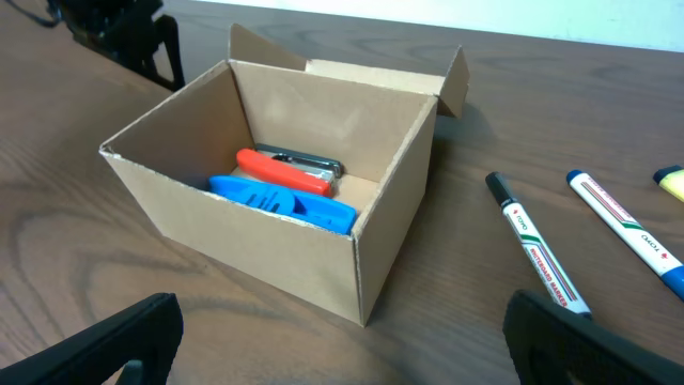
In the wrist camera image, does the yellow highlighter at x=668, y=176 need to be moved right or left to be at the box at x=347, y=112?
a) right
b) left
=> b
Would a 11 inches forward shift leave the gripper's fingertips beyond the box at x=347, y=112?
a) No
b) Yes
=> b
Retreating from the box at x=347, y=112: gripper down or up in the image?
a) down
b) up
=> a
